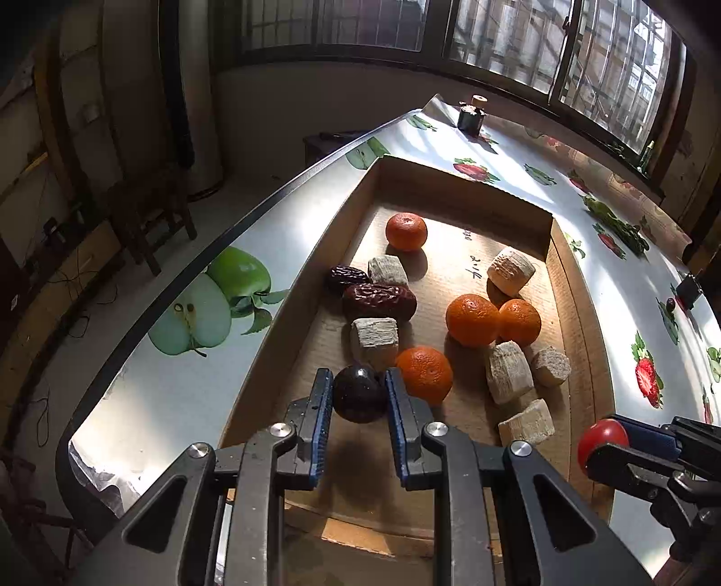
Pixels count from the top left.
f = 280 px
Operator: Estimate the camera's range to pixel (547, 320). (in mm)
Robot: About 191 millimetres
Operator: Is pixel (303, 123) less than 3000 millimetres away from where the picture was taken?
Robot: Yes
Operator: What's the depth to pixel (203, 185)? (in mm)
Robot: About 1477 millimetres
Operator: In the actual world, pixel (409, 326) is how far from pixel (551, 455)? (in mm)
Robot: About 130 millimetres
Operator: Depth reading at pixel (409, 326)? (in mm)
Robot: About 173 millimetres
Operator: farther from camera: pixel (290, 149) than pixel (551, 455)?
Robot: Yes
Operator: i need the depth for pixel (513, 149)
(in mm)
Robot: About 493 millimetres
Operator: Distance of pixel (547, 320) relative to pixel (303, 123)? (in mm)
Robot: About 1575 millimetres
